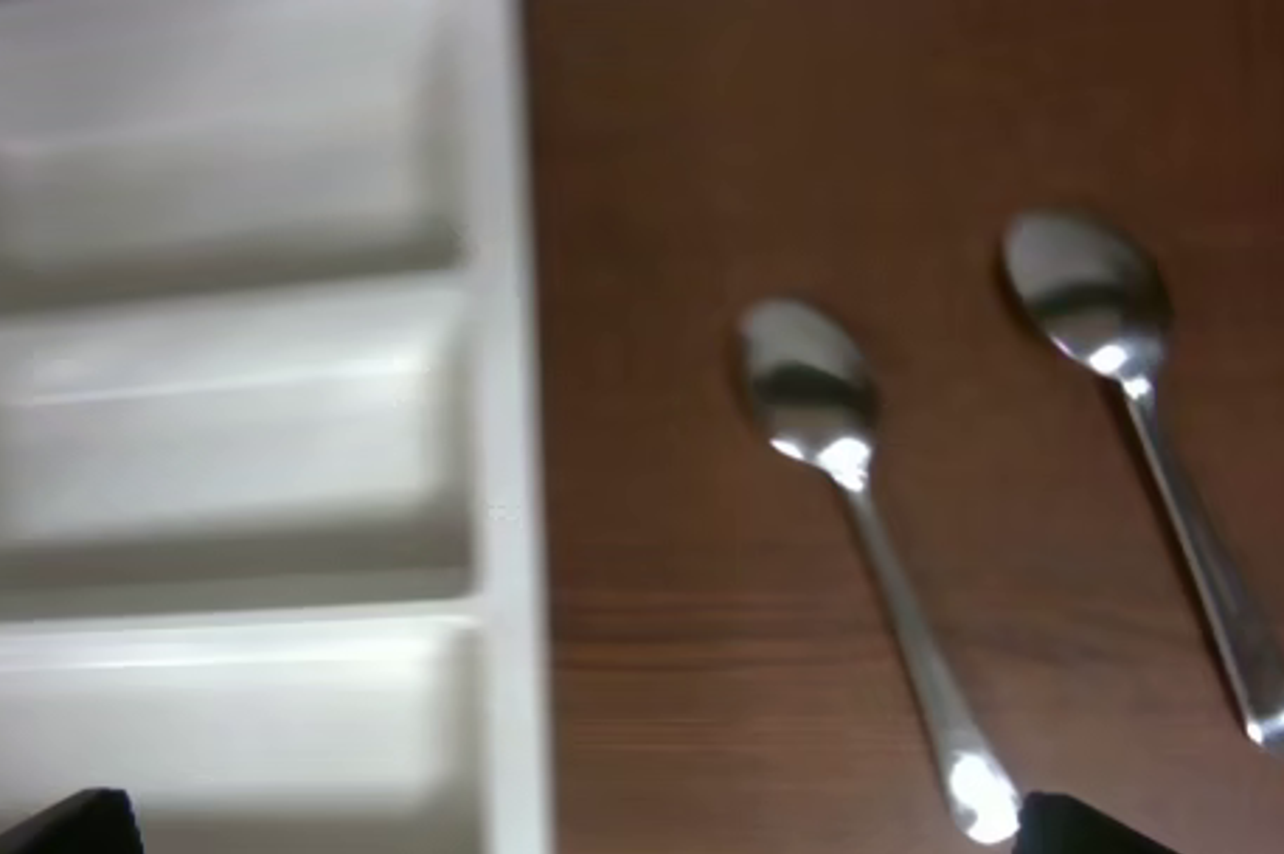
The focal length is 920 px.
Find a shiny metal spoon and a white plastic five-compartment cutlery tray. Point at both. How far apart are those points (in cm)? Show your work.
Shiny metal spoon: pixel (813, 397), depth ≈ 31.1 cm
White plastic five-compartment cutlery tray: pixel (108, 537), depth ≈ 34.6 cm
Gap across the image ≈ 26.4 cm
Depth gap = 34.6 - 31.1 = 3.5 cm
Straight-line distance = sqrt(gap across the image^2 + depth gap^2) = sqrt(26.4^2 + 3.5^2) = 26.6 cm
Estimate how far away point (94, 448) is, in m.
0.35
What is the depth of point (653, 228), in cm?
32.7
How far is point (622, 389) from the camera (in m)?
0.32
